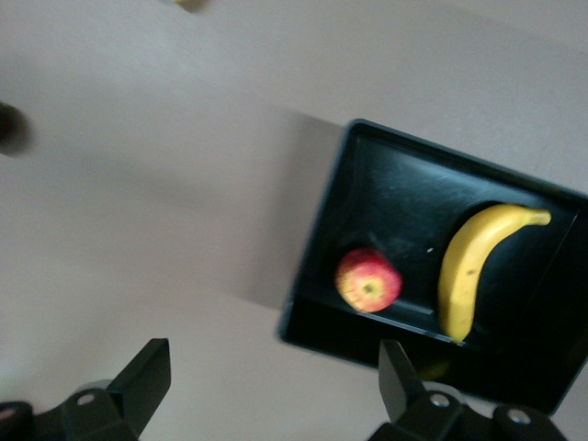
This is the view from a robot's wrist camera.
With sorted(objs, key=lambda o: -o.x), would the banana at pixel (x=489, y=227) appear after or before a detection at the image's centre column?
Before

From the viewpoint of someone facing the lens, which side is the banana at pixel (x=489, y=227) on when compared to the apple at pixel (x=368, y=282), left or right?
Left

